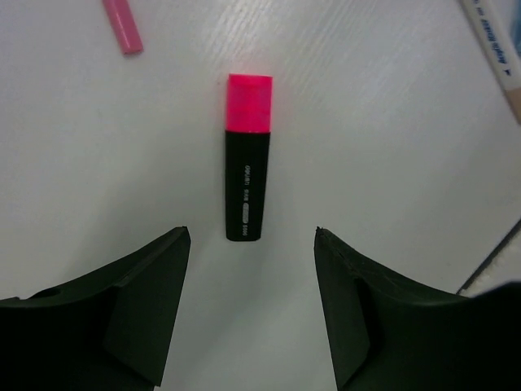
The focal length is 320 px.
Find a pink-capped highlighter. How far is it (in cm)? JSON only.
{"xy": [248, 102], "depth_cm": 18.1}
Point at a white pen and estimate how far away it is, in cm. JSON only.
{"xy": [491, 32], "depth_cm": 19.7}
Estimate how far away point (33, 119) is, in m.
0.181
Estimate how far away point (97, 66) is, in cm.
17.8
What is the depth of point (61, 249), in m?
0.207
